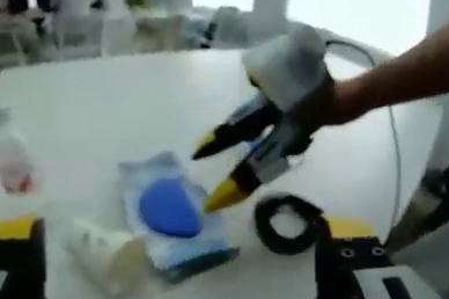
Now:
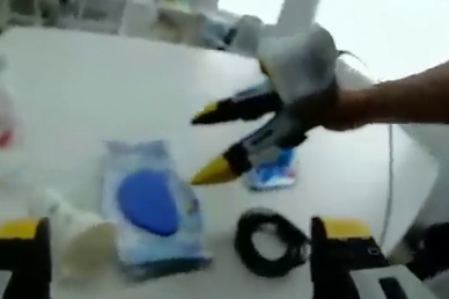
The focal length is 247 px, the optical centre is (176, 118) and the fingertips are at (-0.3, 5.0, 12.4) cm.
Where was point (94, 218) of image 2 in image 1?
[123, 235]
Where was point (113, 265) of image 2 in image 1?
[150, 273]
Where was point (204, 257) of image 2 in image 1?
[231, 248]
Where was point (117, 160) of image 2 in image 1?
[132, 178]
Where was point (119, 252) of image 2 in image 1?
[153, 260]
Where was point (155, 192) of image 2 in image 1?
[173, 199]
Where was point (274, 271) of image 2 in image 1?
[296, 248]
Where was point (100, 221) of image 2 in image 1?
[129, 237]
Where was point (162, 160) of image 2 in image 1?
[173, 169]
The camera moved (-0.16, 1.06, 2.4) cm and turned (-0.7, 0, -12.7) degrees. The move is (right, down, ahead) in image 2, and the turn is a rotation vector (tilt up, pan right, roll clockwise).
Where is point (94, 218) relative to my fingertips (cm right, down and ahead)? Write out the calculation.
In image 1: (123, 235)
Lens distortion: too large to triangulate
Estimated depth ≈ 20.4 cm
Right of the camera ≈ -7.6 cm
Down from the camera ≈ 9.2 cm
From the fingertips = (right, down, depth) − fingertips = (-7.6, 9.2, 20.4) − (-0.3, 5.0, 12.4) = (-7.3, 4.2, 8.0) cm
Would closing now pinch that exact spot? no
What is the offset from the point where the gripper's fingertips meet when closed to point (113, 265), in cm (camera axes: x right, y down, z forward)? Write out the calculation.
In image 1: (150, 273)
Lens distortion: too large to triangulate
Estimated depth ≈ 22.4 cm
Right of the camera ≈ -6.7 cm
Down from the camera ≈ 15.9 cm
From the fingertips = (right, down, depth) − fingertips = (-6.7, 15.9, 22.4) − (-0.3, 5.0, 12.4) = (-6.4, 10.9, 10.0) cm
Would closing now pinch that exact spot? no
